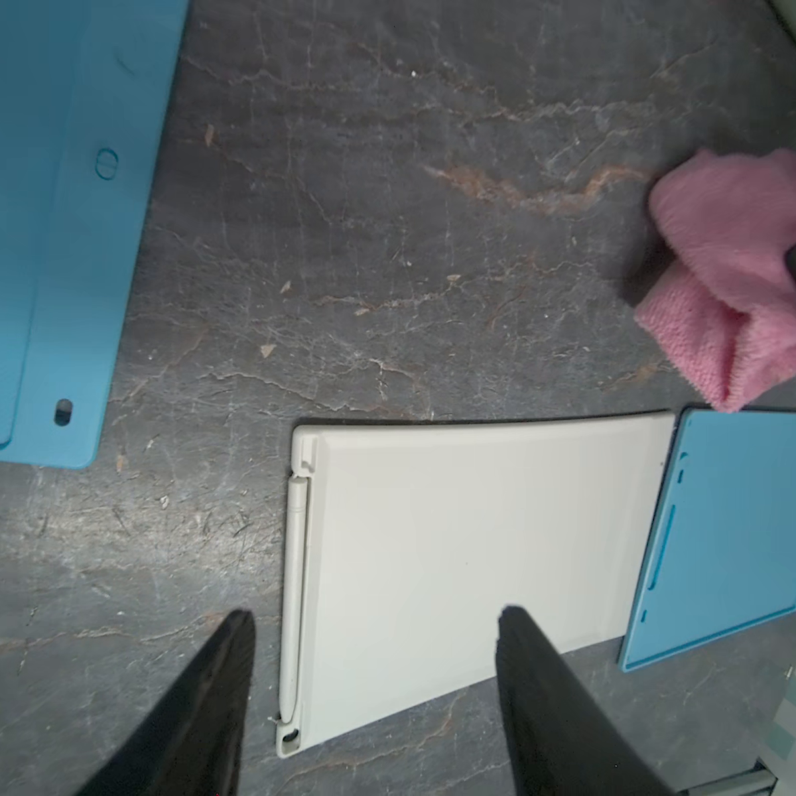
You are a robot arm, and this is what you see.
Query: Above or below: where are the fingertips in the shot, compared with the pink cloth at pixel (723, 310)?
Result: In the shot, the fingertips are below the pink cloth at pixel (723, 310).
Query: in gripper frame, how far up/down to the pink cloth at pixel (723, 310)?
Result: Shift 0.023 meters up.
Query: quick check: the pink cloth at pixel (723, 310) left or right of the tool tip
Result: right
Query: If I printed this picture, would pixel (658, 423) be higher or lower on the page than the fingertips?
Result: Pixel (658, 423) is higher in the picture.
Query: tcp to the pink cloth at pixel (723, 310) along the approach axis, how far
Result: Around 0.142 meters to go.
